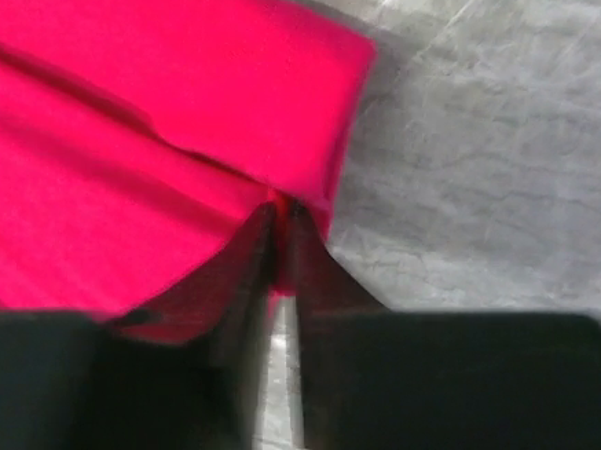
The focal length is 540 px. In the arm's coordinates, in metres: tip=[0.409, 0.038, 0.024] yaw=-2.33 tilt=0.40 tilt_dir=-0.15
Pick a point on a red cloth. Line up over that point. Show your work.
Red cloth: pixel (80, 103)
Going straight down, the gripper lands at: (287, 203)
Gap right in the image ≈ -0.063 m
Gap up in the image ≈ 0.023 m
Image right, in the arm's axes = (cos(yaw), sin(yaw)) = (cos(-2.33), sin(-2.33)) = (-0.688, -0.725)
Image up, in the arm's axes = (-sin(yaw), cos(yaw)) = (0.725, -0.688)
Move = gap right × image right + gap up × image up = -0.063 × (-0.688, -0.725) + 0.023 × (0.725, -0.688) = (0.060, 0.030) m
New position = tip + move = (0.409, 0.038) + (0.060, 0.030) = (0.469, 0.068) m
Distance to move = √(0.060² + 0.030²) = 0.067 m
Already lined up (within 0.02 m)? 0.067 ≥ 0.02, so no
